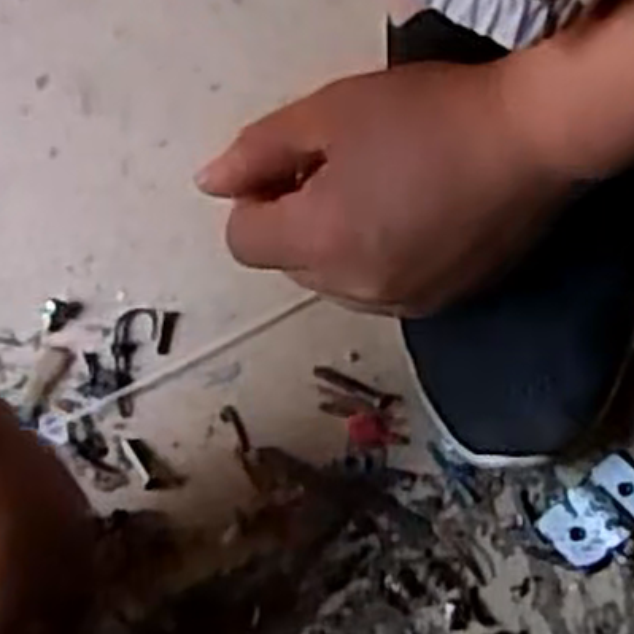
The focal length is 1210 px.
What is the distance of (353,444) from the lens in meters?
0.486

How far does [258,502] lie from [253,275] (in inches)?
3.71

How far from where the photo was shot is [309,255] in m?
0.406

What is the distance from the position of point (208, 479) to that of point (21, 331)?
0.327 ft

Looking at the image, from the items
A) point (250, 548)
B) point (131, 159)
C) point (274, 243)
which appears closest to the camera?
point (274, 243)

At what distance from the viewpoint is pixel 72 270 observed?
0.521m

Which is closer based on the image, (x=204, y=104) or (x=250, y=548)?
(x=250, y=548)

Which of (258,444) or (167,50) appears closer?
(258,444)

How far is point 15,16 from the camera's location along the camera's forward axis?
55.7 centimetres

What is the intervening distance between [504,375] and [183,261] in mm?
148

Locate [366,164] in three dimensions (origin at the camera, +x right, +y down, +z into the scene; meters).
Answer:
(0.016, -0.049, 0.391)

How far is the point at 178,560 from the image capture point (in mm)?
484

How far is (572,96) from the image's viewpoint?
36.0cm

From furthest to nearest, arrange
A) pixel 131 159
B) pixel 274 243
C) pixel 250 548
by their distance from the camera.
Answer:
pixel 131 159 > pixel 250 548 > pixel 274 243

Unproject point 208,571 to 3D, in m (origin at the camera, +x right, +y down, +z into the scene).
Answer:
(-0.042, 0.100, 0.481)

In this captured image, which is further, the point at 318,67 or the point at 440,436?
the point at 318,67

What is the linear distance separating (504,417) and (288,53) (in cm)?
19.5

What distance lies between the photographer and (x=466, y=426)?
0.450m

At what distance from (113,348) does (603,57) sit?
0.247m

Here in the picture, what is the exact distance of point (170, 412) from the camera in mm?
499

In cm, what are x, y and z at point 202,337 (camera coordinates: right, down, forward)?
(-4.6, 0.9, 50.6)

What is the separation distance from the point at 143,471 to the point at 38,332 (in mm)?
73

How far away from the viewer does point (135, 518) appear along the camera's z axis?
48.8cm
